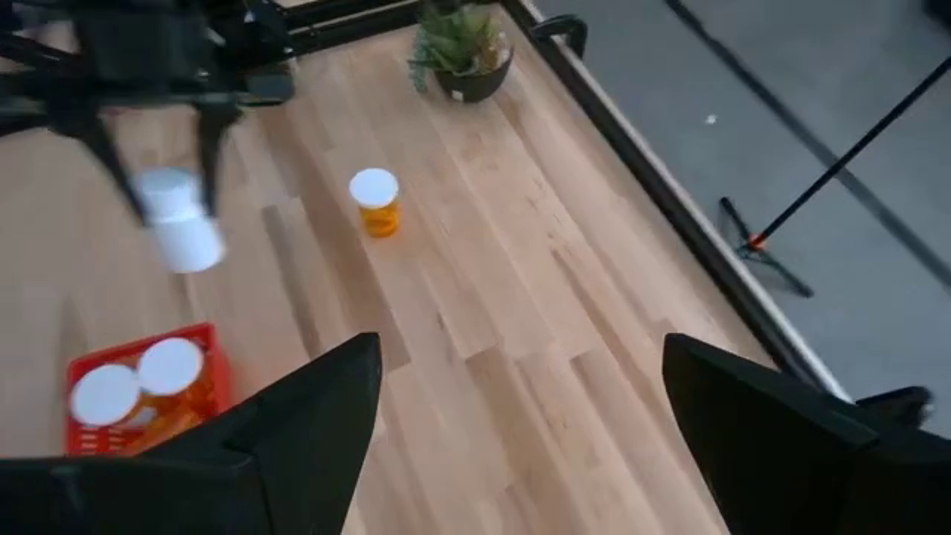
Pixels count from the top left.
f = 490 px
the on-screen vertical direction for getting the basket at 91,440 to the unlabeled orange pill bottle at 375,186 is up
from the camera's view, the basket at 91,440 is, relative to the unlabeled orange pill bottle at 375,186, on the left.
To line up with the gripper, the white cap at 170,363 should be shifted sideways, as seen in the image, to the right.
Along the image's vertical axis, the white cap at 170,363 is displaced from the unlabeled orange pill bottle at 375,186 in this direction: down.
